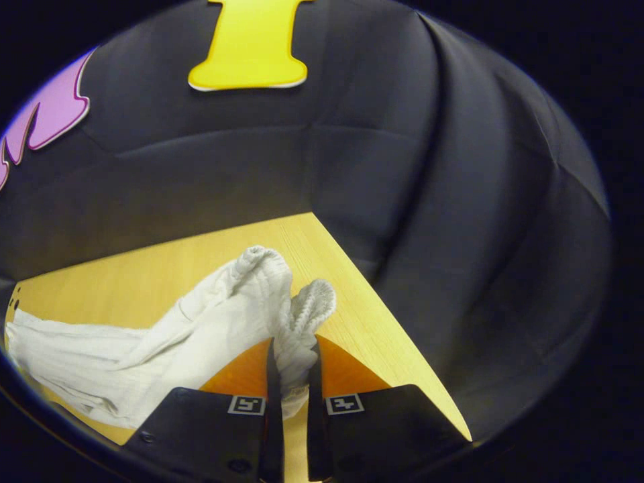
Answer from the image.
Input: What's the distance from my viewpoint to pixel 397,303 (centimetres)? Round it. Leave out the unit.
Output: 48
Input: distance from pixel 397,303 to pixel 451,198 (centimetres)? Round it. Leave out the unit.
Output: 29
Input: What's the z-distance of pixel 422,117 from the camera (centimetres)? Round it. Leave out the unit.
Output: 36
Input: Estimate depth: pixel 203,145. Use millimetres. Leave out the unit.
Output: 262
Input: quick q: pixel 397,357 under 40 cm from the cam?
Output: Yep.
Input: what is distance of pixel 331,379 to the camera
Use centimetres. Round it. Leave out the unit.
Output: 8
